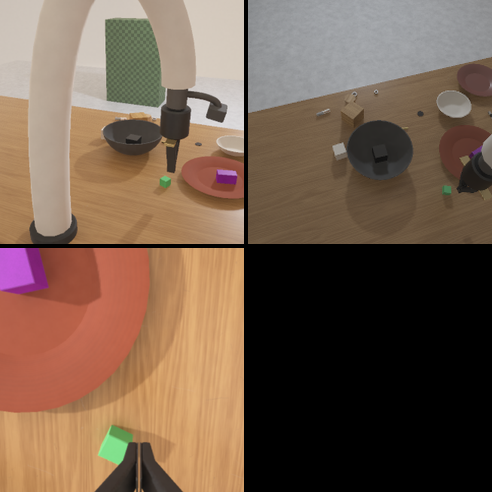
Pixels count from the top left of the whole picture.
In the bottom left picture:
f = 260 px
Is my end effector aligned on the cube at (x=115, y=444) inside 0.04 metres?
A: No
B: Yes
Answer:
B
Work out how far the block at (x=18, y=269) is from the camera's viewpoint.
A: 0.109 metres
B: 0.161 metres
C: 0.239 metres
D: 0.354 metres
Answer:
B
From the fingertips, how far forward (along the gripper axis) is the plate at (x=30, y=328)?
A: 0.051 metres
B: 0.016 metres
C: 0.035 metres
D: 0.023 metres
Answer:
A
Estimate how far from the lens the cube at (x=115, y=444) is.
A: 0.193 metres
B: 0.089 metres
Answer:
A
the move, not forward, that aims the claw at the plate at (x=30, y=328)?
A: 0.080 metres to the right; 0.075 metres down
B: 0.080 metres to the left; 0.075 metres up
C: 0.080 metres to the left; 0.075 metres down
D: 0.080 metres to the right; 0.075 metres up
Answer:
B
The block at (x=18, y=269) - right of the hand or not?
A: Yes
B: No
Answer:
B
Am I supposed to move up or down in my camera frame to point at the block at (x=18, y=269)?
A: down
B: up
Answer:
B
